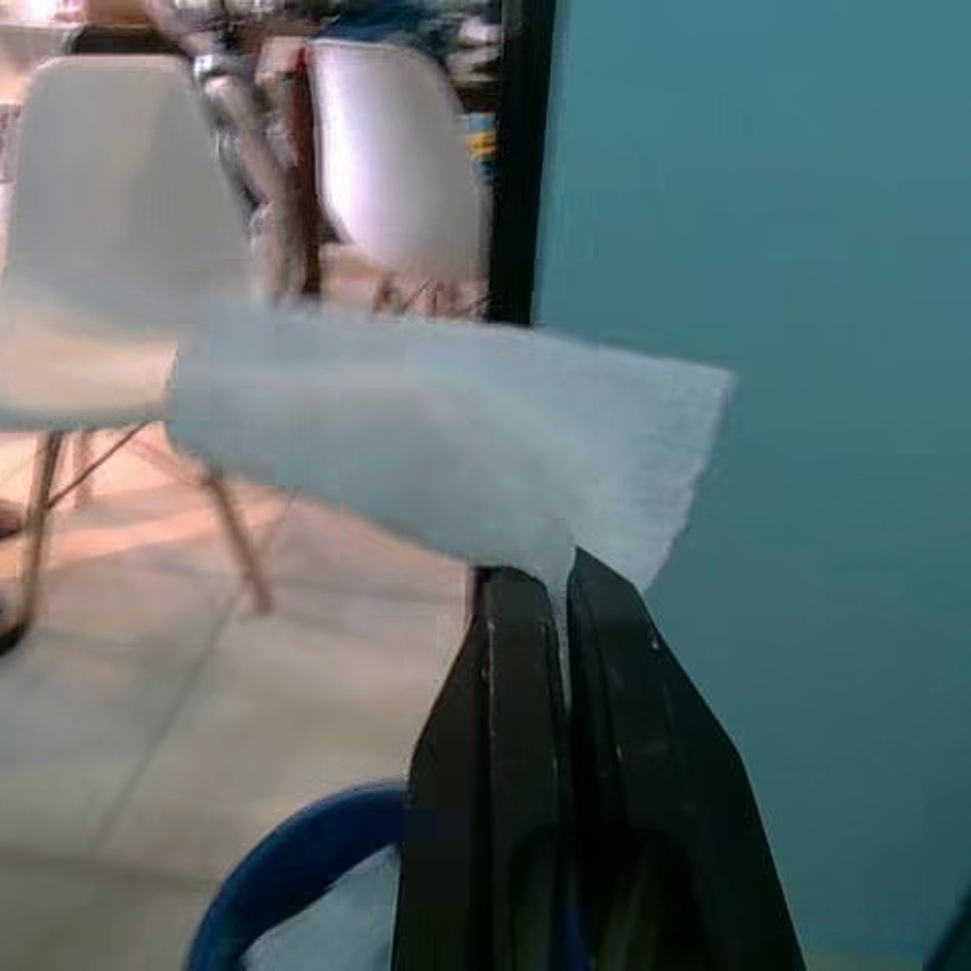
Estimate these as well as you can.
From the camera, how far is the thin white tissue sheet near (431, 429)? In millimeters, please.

120

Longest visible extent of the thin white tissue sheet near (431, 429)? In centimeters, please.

8.7

